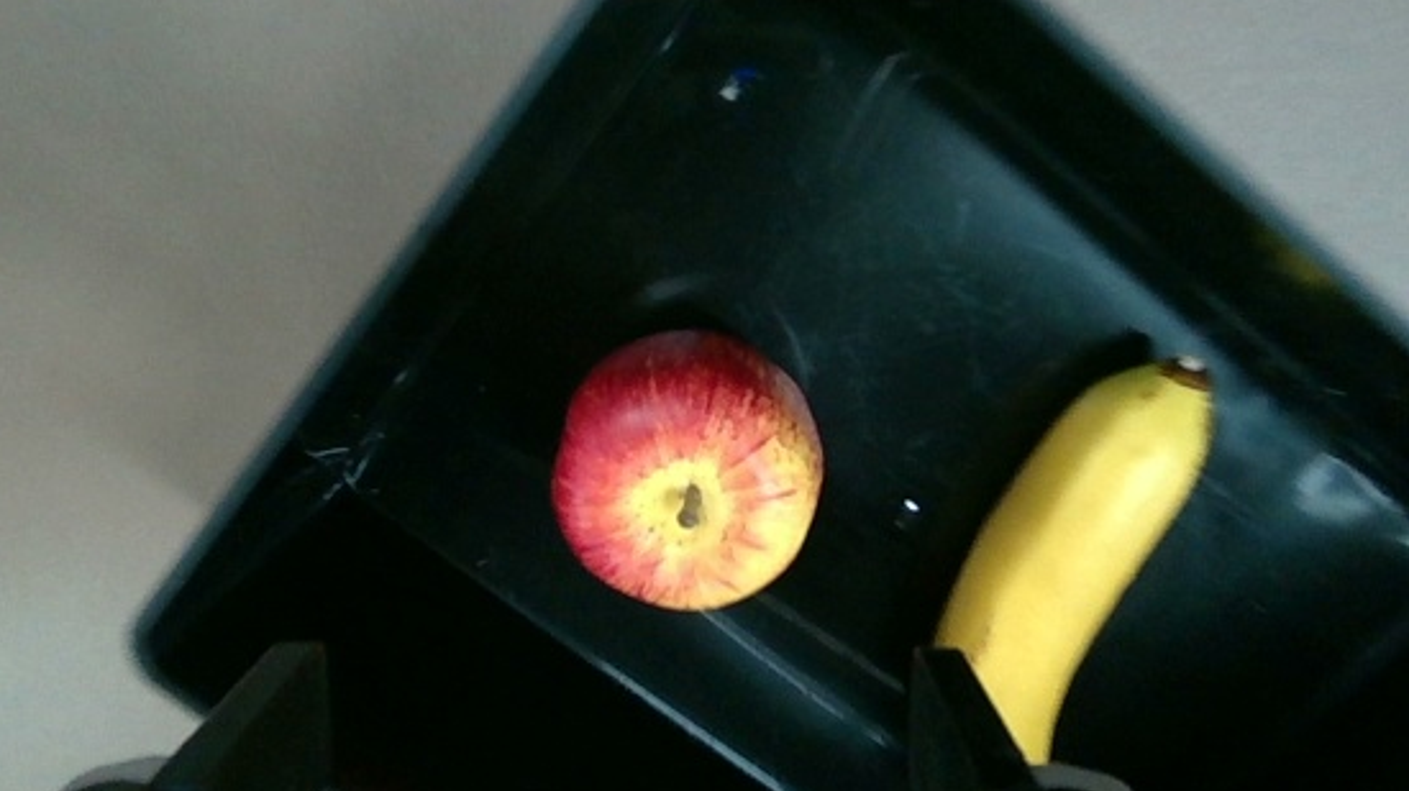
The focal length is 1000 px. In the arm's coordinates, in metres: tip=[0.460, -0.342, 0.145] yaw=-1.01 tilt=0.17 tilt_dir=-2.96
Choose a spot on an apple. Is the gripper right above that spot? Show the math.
Apple: at (687, 472)
Going straight down, the gripper lands at: (662, 489)
Offset right in the image ≈ 0.006 m
Offset up in the image ≈ 0.004 m
Image right, in the arm's axes = (cos(yaw), sin(yaw)) = (cos(-1.01), sin(-1.01)) = (0.532, -0.847)
Image up, in the arm's axes = (-sin(yaw), cos(yaw)) = (0.847, 0.532)
Move = offset right * image right + offset up * image up = 0.006 * (0.532, -0.847) + 0.004 * (0.847, 0.532) = (0.007, -0.003) m
Target = tip + move = (0.460, -0.342) + (0.007, -0.003) = (0.467, -0.345) m
Distance to move = sqrt(0.007^2 + (-0.003)^2) = 0.008 m
Lined up (within 0.02 m)? 0.008 < 0.02, so yes
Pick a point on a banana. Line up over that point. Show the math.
Banana: at (1082, 526)
Going straight down, the gripper lands at: (662, 489)
Offset right in the image ≈ 0.114 m
Offset up in the image ≈ -0.024 m
Image right, in the arm's axes = (cos(yaw), sin(yaw)) = (cos(-1.01), sin(-1.01)) = (0.532, -0.847)
Image up, in the arm's axes = (-sin(yaw), cos(yaw)) = (0.847, 0.532)
Move = offset right * image right + offset up * image up = 0.114 * (0.532, -0.847) + (-0.024) * (0.847, 0.532) = (0.040, -0.109) m
Target = tip + move = (0.460, -0.342) + (0.040, -0.109) = (0.500, -0.451) m
Distance to move = sqrt(0.040^2 + (-0.109)^2) = 0.116 m
Lined up before the move (within 0.02 m)? 0.116 >= 0.02, so no
